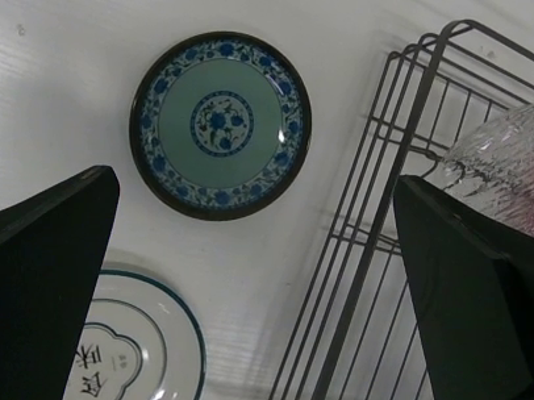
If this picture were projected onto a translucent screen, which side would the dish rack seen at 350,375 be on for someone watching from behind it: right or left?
Left.
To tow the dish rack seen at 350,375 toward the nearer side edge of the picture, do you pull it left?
No.
